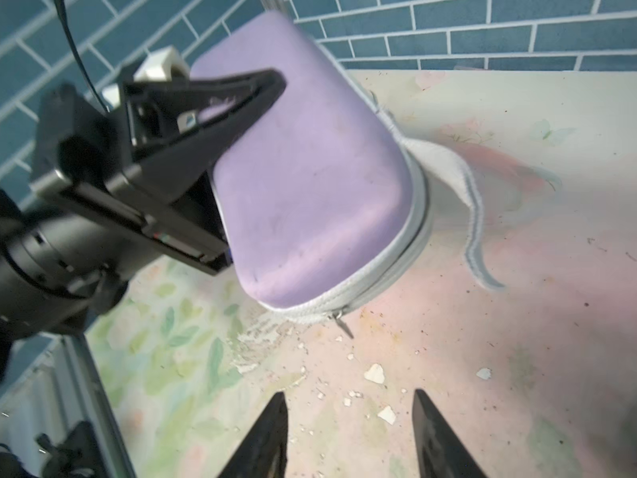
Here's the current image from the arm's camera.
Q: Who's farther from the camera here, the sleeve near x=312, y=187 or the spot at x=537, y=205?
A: spot at x=537, y=205
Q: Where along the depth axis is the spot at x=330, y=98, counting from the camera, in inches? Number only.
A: 4.9
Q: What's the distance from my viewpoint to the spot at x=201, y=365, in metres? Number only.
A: 0.373
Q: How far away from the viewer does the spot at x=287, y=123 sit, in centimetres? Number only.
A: 12.9
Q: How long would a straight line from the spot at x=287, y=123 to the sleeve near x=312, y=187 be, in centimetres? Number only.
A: 3.9
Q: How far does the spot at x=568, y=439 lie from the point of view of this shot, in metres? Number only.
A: 0.181
